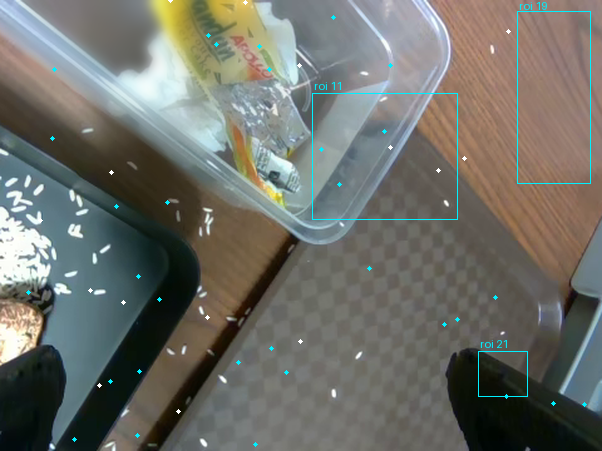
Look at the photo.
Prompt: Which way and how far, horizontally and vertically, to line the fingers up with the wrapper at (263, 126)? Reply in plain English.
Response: About 0.2 centimeters to the right and 2.1 centimeters up.

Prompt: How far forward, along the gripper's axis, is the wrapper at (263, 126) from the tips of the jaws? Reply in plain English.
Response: Approx. 16.5 centimeters.

